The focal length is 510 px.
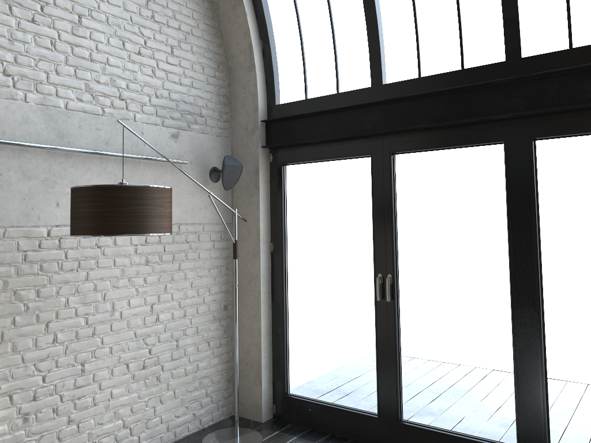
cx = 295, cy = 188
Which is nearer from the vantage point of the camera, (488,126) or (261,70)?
(488,126)

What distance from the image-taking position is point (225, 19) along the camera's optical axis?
4657mm

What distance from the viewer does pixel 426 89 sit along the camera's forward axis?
377cm

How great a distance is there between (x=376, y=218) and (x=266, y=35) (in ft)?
6.39

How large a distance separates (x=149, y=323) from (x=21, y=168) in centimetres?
149

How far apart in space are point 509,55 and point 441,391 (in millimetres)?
3392

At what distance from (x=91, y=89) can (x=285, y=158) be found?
5.56ft

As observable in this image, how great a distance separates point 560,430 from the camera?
4150mm

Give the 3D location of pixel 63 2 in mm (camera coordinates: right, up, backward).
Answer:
(-1587, 1270, -3490)

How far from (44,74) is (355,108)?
225 cm

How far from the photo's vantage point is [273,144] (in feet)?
15.0

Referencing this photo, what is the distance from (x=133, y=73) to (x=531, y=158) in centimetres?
294

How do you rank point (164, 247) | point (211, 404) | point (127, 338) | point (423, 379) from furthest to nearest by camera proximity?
point (423, 379) → point (211, 404) → point (164, 247) → point (127, 338)

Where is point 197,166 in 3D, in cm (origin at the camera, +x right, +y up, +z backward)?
(-84, 19, -440)

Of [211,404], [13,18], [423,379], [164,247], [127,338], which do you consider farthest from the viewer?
[423,379]

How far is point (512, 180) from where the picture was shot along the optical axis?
11.1 feet

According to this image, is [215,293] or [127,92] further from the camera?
[215,293]

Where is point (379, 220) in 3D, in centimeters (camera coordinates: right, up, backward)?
(65, -25, -396)

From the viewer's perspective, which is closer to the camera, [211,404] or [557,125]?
[557,125]

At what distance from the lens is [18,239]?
3179 millimetres

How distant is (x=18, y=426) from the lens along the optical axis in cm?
311

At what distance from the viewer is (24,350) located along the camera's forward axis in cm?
317

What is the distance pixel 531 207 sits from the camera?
332 cm
